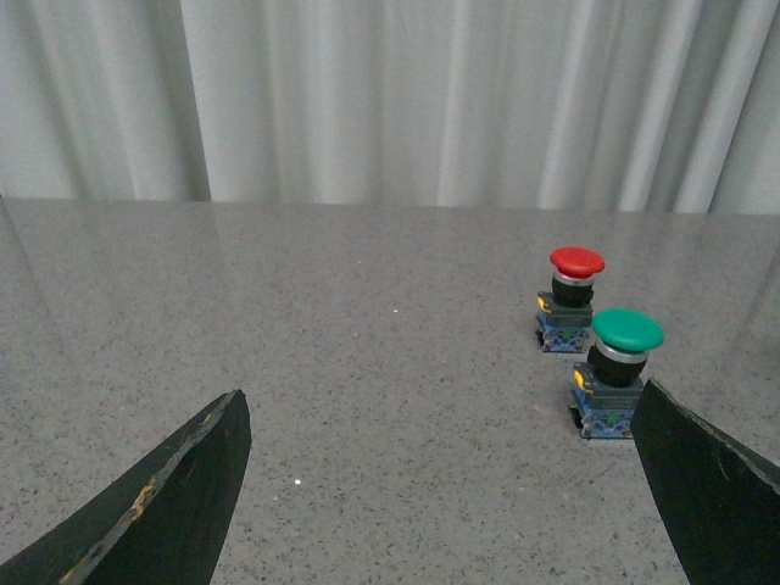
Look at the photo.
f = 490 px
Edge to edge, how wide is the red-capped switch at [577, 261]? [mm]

Roughly 36 mm.

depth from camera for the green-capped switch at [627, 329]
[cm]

Roughly 26.8 cm.

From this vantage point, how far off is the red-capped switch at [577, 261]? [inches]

Roughly 13.8 in.

